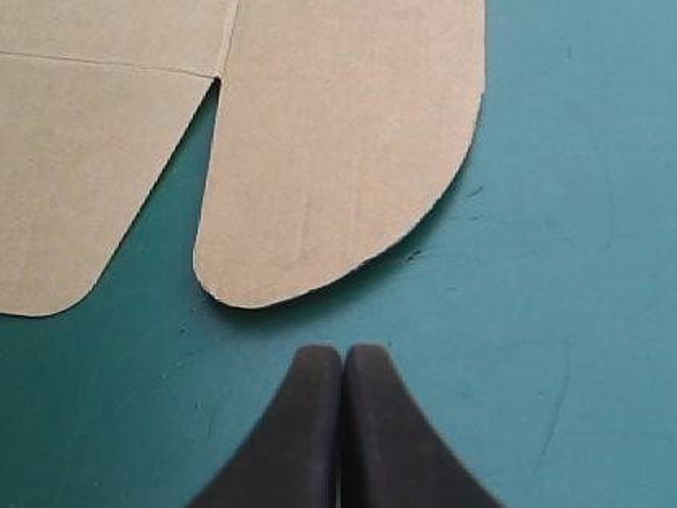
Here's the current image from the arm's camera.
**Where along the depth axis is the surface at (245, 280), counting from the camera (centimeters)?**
The camera is 25.9 cm from the surface at (245, 280).

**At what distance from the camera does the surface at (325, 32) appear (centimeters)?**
The depth is 30.0 cm.

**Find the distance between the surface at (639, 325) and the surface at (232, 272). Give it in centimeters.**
approx 12.9 cm

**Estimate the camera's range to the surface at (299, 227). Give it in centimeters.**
About 26.5 cm.

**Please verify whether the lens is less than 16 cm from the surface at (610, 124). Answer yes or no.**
No

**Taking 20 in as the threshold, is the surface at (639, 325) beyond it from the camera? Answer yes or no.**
No

